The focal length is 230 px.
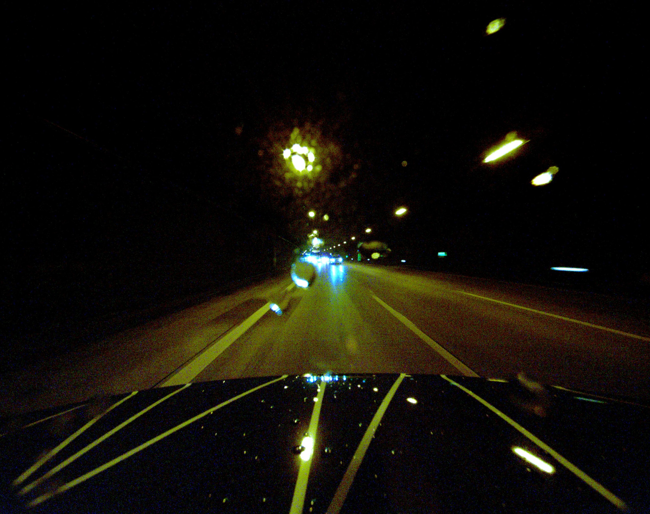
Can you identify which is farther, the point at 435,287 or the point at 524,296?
the point at 435,287

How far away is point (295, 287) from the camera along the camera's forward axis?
1277cm

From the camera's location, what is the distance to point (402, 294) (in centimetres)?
932

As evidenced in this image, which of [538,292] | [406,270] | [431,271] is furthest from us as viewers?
[406,270]

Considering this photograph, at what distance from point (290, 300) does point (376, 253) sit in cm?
3726

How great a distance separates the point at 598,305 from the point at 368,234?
29117 millimetres

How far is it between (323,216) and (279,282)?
1060cm

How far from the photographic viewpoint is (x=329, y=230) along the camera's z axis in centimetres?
3178

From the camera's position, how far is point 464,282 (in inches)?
485

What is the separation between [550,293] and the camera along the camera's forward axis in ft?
27.9

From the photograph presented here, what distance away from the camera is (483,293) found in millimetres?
9052

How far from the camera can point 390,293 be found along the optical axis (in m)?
9.69

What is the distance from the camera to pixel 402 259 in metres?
30.5

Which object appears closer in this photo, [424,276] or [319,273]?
[424,276]

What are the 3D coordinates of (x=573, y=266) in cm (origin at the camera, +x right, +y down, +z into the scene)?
(1041, 31, 962)

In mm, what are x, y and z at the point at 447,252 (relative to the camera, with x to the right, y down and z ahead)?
(10367, -630, 19501)

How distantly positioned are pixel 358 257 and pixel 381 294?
5248cm

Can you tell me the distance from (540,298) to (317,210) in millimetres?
14686

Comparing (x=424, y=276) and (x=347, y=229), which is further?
(x=347, y=229)

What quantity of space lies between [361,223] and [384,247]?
1242 cm

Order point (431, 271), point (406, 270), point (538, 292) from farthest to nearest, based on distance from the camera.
point (406, 270)
point (431, 271)
point (538, 292)

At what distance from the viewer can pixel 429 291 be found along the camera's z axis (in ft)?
32.5

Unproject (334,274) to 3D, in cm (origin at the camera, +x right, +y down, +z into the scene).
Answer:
(71, 133, 2040)
